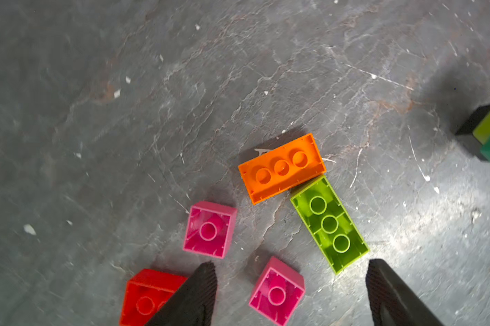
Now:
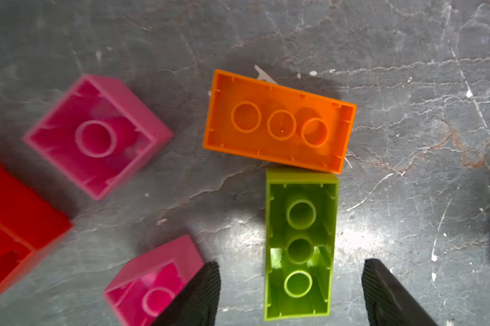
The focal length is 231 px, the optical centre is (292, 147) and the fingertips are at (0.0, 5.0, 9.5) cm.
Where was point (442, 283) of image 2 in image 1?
[447, 190]
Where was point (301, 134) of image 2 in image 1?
[294, 165]
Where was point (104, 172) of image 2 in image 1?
[219, 244]
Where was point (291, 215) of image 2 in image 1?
[313, 208]
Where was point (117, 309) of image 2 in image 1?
[259, 310]
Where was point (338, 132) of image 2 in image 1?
[313, 150]
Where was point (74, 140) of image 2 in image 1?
[200, 237]
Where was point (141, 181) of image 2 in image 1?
[236, 243]
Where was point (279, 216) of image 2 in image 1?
[308, 213]
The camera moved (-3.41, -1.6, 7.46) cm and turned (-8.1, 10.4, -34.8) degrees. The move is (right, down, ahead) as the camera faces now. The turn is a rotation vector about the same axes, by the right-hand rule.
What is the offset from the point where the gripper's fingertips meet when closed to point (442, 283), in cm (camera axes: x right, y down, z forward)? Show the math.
Same point in image 1: (447, 190)
Lens distortion: small
Corrected for the turn = (447, 190) rotated by (8.1, -10.4, 34.8) degrees = (354, 216)
Parallax in x = 354 − 442 = -88 px
Pixels from centre = 354 − 292 = 62 px
Depth = (focal length × move right − pixels from centre × move ahead) ÷ parallax = (231 × (-3.41) − 62 × 7.46) ÷ (-88) = (-787.71 − 462.52) ÷ (-88) = -1250.23 ÷ (-88) = 14.2 cm
Right of the camera ≈ 9.3 cm
Down from the camera ≈ 7.9 cm
Offset = (right, down, depth) − fingertips = (9.3, 7.9, 14.2) − (0.0, 5.0, 9.5) = (9.3, 2.9, 4.7) cm
If I closed now, would that point be between the fingertips? no
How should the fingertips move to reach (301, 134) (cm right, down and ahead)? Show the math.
Same point in image 1: (294, 165)
Lens distortion: small
Corrected for the turn = (294, 165) rotated by (8.1, -10.4, 34.8) degrees = (253, 120)
Parallax in x = 253 − 301 = -48 px
Pixels from centre = 253 − 292 = -39 px
Depth = (focal length × move right − pixels from centre × move ahead) ÷ parallax = (231 × (-3.41) − (-39) × 7.46) ÷ (-48) = (-787.71 − (-290.94)) ÷ (-48) = -496.77 ÷ (-48) = 10.3 cm
Right of the camera = (x − centre x) × depth ÷ focal length = (301 − 292) × 10.3 ÷ 231 = 0.4 cm
Down from the camera = (y − centre y) × depth ÷ focal length = (134 − 147) × 10.3 ÷ 231 = -0.6 cm
Offset = (right, down, depth) − fingertips = (0.4, -0.6, 10.3) − (0.0, 5.0, 9.5) = (0.4, -5.6, 0.8) cm
If I closed now, would that point be between the fingertips? no
